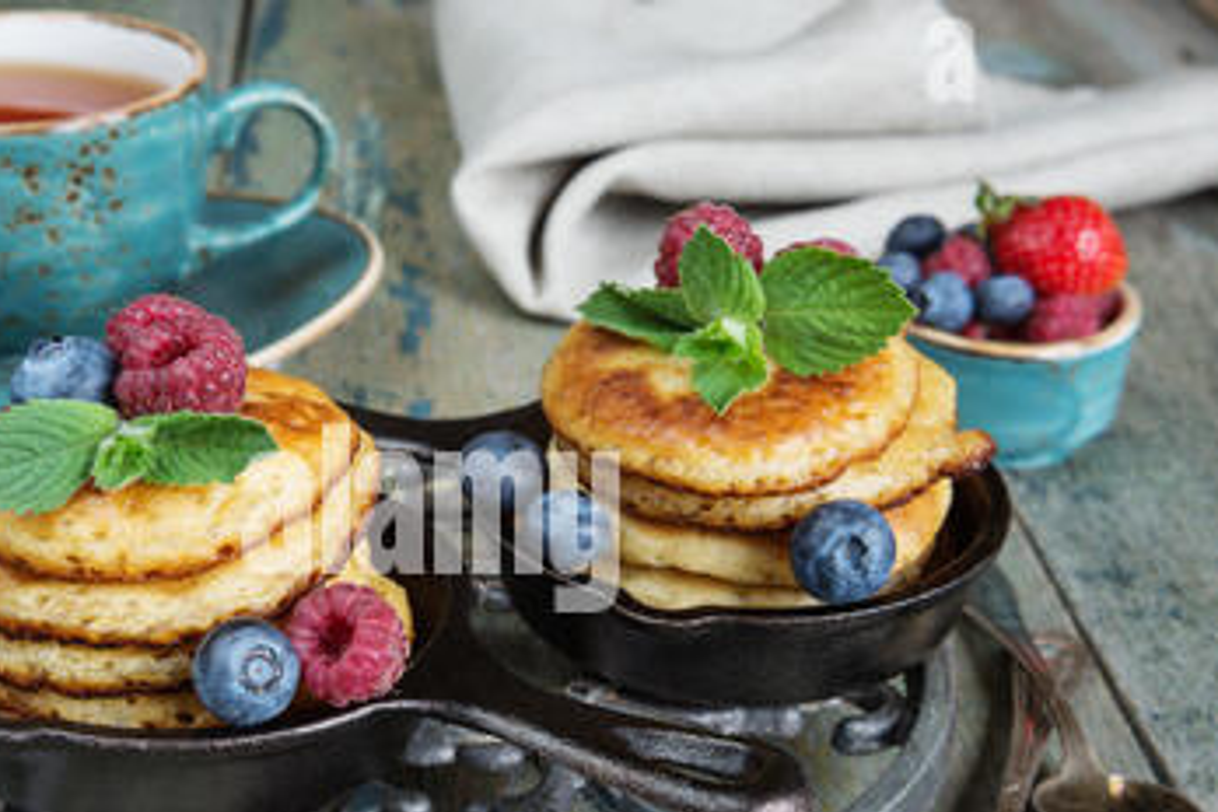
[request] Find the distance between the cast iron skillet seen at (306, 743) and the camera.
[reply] I'd estimate 39 centimetres.
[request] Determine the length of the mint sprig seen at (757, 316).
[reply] 6 centimetres.
